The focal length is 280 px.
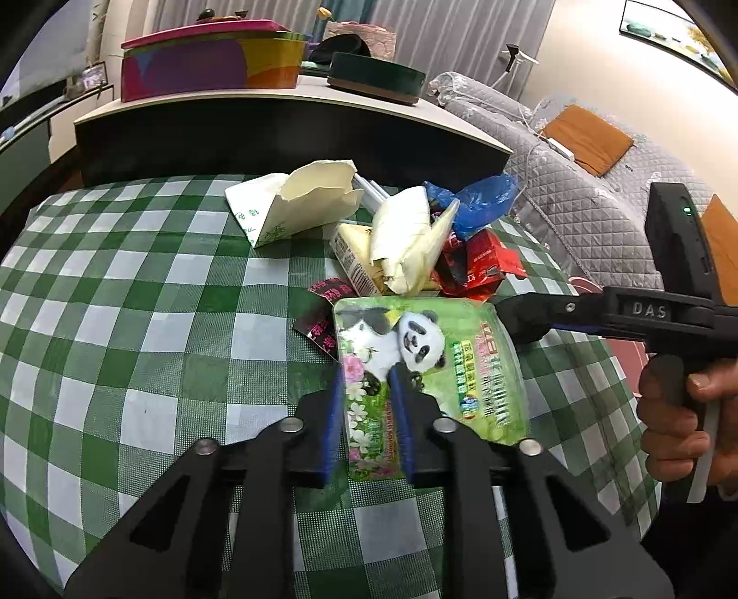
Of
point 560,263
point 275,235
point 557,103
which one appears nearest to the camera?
point 275,235

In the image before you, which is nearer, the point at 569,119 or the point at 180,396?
the point at 180,396

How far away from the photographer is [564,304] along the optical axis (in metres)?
0.146

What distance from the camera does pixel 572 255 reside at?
0.701 m

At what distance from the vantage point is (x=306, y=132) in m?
0.263

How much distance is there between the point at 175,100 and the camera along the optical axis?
19.1 centimetres

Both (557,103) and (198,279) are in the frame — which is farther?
(557,103)

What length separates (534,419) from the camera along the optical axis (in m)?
0.163

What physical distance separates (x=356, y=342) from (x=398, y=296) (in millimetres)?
36

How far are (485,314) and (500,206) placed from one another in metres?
0.098

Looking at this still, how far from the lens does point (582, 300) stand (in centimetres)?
13.3

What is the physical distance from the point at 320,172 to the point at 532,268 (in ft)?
0.860

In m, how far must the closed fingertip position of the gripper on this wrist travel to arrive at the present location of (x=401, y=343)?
0.022

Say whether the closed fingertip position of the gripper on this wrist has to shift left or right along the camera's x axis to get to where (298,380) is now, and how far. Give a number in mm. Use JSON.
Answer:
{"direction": "left", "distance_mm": 38}

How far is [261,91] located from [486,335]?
0.310 m

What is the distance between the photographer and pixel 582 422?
0.167 m

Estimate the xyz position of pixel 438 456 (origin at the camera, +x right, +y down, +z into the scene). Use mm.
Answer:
(19, 43, 69)

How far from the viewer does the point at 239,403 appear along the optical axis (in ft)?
0.424

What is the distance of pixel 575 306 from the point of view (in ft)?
0.452

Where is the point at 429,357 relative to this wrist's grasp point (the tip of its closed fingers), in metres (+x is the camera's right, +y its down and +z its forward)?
(0.030, -0.006, 0.006)

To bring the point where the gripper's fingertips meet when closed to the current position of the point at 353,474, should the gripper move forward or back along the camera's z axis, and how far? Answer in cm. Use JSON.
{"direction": "back", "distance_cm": 2.2}

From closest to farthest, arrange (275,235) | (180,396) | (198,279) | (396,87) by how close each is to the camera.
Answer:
(180,396) < (198,279) < (275,235) < (396,87)

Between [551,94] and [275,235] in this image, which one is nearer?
[275,235]

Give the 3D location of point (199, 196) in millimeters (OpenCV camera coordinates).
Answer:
(-168, -103, 232)

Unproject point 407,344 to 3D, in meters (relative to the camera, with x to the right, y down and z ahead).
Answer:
(0.018, 0.021, 0.136)

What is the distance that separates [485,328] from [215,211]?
0.240 meters

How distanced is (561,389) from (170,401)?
0.893 ft
